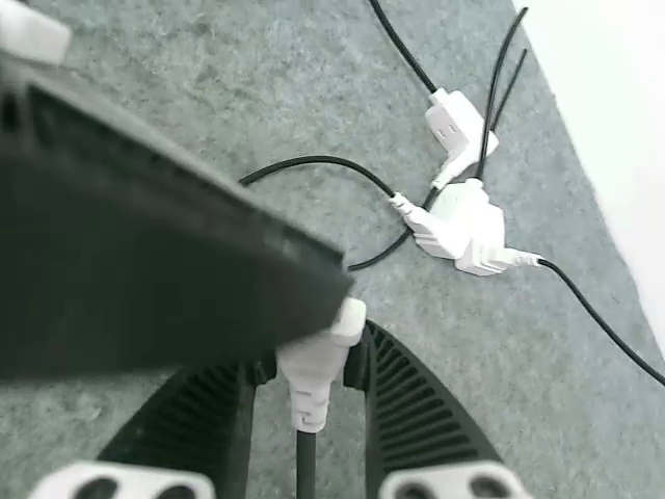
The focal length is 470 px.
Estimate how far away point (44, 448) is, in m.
0.20
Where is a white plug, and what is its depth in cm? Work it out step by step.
Location: (455, 122)
Edges: (452, 92), (460, 173)
Span in pixels = sqrt((460 - 452)^2 + (173 - 92)^2) = 81 px
Real span ≈ 5.7 cm
Distance = focal length * real span / span in pixels = 470 * 5.7 / 81 = 33.1 cm
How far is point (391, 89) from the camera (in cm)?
33.1
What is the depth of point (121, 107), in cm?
24.0
